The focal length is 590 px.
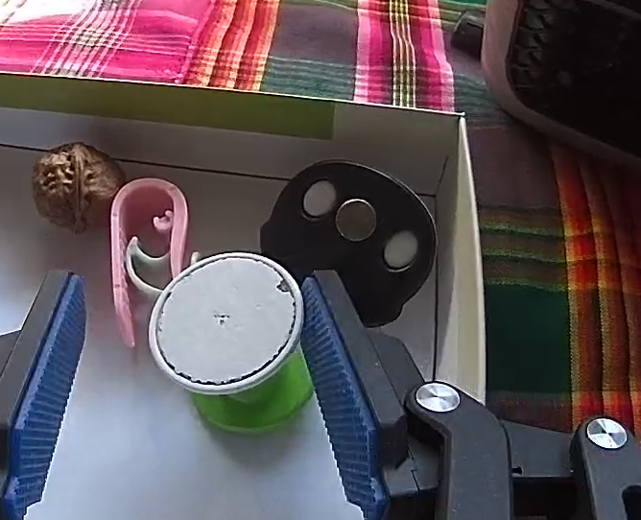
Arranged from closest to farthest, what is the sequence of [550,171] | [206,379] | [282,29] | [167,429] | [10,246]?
1. [206,379]
2. [167,429]
3. [10,246]
4. [550,171]
5. [282,29]

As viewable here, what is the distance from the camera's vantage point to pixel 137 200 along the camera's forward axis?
0.159 m

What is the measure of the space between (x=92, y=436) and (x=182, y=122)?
0.095m

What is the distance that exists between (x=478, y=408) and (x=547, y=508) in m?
0.021

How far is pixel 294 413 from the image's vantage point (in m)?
0.146

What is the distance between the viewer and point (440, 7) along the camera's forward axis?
26.1cm

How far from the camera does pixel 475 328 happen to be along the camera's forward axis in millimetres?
127

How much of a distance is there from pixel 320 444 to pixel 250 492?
0.021 m

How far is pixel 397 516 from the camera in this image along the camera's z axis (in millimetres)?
77

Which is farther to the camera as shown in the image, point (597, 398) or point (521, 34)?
point (521, 34)

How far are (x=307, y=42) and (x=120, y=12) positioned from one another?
8.9cm

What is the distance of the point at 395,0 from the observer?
0.261 metres

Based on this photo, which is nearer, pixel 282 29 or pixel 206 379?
pixel 206 379

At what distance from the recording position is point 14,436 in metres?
0.072

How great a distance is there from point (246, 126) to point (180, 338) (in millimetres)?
74

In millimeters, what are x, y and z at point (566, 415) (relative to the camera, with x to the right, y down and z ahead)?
(70, 45, 151)

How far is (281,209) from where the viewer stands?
0.534 feet

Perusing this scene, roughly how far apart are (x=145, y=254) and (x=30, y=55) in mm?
133

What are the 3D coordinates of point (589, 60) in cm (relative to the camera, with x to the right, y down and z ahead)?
(9.0, -5.8, 17.0)

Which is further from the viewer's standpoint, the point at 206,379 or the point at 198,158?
the point at 198,158

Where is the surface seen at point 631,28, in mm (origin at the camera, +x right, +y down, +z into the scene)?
(100, -63, 155)

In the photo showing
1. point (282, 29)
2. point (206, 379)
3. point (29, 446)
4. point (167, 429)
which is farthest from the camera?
point (282, 29)

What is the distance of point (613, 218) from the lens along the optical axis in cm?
19.0
